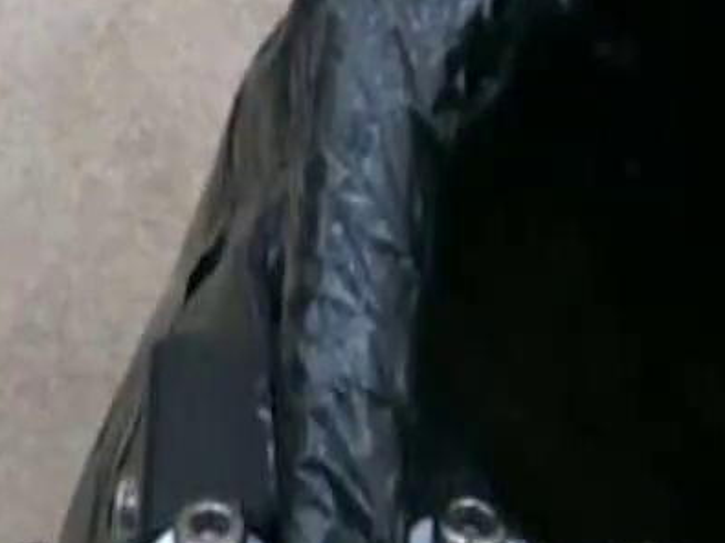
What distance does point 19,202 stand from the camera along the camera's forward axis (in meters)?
0.484

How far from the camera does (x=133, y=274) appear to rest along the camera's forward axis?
48.4 centimetres

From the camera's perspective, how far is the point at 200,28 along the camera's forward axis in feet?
1.886

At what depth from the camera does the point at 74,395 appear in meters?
0.445

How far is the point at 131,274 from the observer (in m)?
0.484
